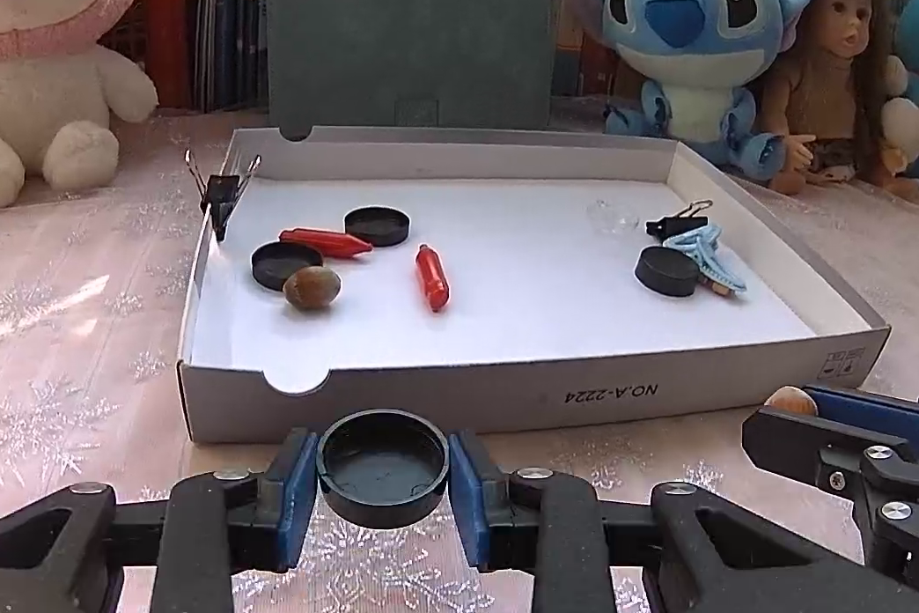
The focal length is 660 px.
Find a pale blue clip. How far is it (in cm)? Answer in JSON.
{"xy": [701, 242], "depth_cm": 32.7}
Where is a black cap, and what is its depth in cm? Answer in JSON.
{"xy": [672, 274], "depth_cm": 30.7}
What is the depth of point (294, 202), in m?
0.372
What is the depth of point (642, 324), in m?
0.288
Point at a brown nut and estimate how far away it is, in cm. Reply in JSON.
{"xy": [310, 290], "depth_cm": 27.6}
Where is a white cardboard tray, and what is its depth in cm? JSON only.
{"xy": [549, 333], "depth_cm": 27.9}
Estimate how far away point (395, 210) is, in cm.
35.2
